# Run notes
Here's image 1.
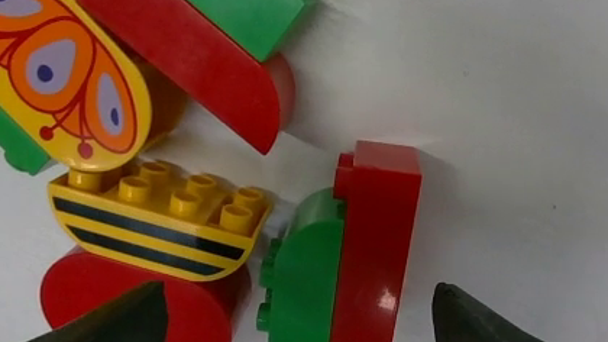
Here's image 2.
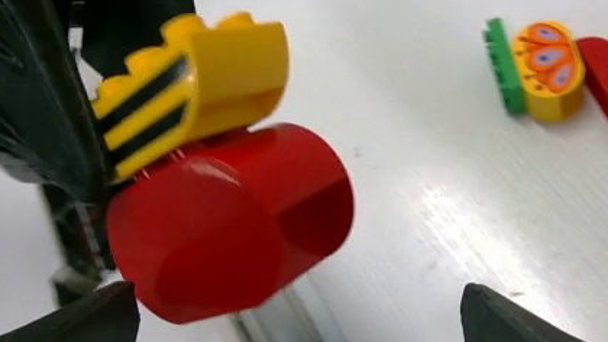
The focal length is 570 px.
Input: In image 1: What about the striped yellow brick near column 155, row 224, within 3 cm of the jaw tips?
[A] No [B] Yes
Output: A
